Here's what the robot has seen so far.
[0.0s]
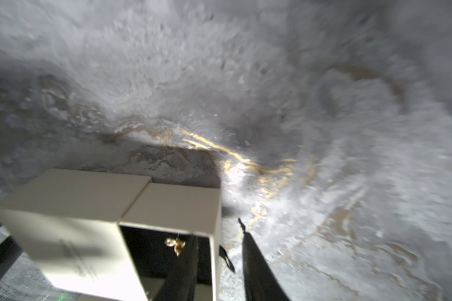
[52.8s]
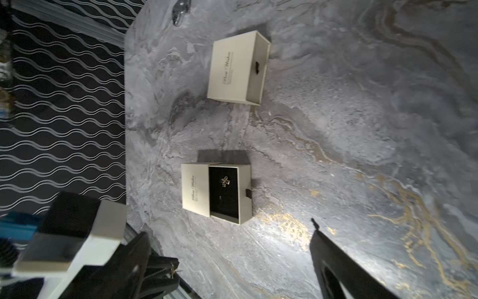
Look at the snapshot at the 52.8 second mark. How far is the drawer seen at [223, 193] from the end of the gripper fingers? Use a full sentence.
The Euclidean distance from the gripper fingertips to the drawer seen at [223, 193] is 16.7 centimeters.
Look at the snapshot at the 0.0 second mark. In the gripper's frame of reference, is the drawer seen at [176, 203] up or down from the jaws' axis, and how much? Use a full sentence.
According to the wrist camera, the drawer seen at [176, 203] sits relative to the claw's center line at 1.8 centimeters up.
